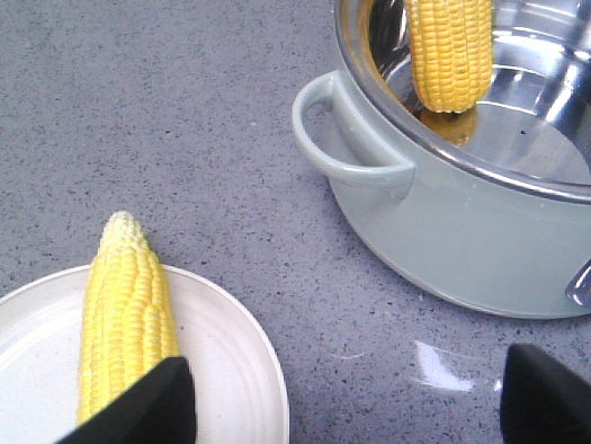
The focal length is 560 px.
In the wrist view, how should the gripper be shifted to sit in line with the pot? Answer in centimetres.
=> Approximately 9.2 cm to the right and 0.4 cm up.
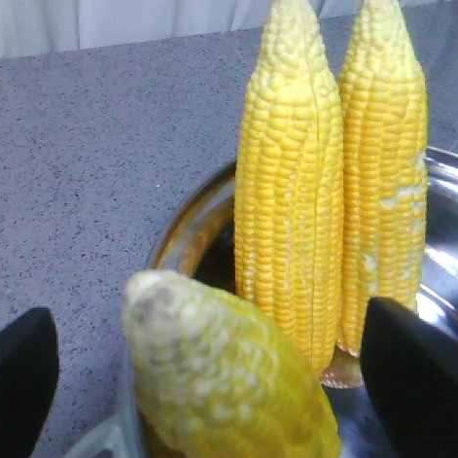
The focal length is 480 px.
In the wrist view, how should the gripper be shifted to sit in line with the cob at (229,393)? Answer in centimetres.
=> Approximately 0.4 cm to the right and 0.2 cm down.
